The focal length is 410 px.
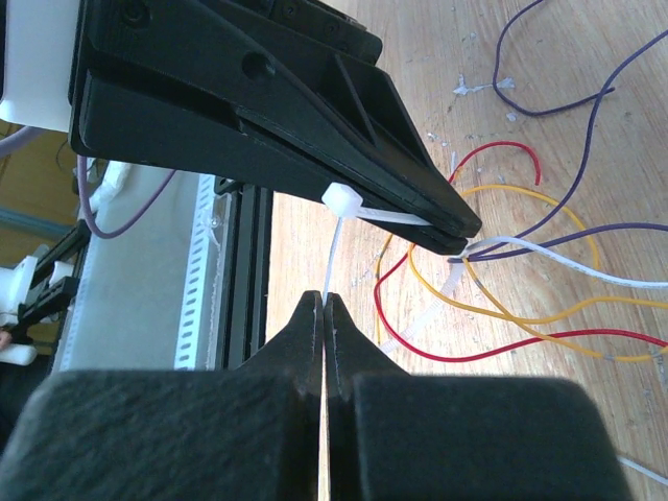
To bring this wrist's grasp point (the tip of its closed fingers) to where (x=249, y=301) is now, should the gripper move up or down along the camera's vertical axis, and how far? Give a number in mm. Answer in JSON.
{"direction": "down", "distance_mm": 23}

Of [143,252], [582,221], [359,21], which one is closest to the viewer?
[582,221]

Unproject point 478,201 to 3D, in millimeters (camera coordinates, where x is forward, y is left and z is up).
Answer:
(227, -79, 28)

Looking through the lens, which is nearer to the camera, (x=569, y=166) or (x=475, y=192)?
(x=569, y=166)

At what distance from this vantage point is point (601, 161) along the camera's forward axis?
189 millimetres

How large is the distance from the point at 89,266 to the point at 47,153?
2876mm

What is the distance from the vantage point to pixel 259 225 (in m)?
0.37

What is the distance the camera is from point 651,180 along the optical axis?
0.17m

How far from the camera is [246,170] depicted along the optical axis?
0.414 ft

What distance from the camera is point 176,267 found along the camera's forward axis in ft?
1.49

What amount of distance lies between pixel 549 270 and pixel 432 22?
207 millimetres

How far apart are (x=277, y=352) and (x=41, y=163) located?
355.1cm

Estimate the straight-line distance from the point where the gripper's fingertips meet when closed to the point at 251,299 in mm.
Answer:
211

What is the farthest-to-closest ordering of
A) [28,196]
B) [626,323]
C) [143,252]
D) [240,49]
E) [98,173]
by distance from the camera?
1. [28,196]
2. [98,173]
3. [143,252]
4. [626,323]
5. [240,49]

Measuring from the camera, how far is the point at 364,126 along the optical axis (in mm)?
128

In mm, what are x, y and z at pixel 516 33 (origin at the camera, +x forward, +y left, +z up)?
(243, -108, 131)

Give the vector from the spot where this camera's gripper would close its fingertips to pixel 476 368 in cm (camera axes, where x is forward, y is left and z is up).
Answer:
(5.1, -7.4, -3.9)

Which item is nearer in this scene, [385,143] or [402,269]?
[385,143]

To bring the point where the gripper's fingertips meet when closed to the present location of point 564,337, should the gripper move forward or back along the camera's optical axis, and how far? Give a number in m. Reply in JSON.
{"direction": "forward", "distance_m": 0.029}

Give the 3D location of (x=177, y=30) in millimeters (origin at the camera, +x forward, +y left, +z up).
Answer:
(104, 41, 57)

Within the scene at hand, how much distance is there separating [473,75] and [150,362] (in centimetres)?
40.3

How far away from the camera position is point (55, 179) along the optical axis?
292.4 centimetres

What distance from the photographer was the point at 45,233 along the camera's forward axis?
284.5 centimetres

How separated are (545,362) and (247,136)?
0.16 metres

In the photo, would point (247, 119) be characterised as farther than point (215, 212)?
No

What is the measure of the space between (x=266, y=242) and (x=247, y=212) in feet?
0.16

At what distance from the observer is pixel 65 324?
68.4 cm
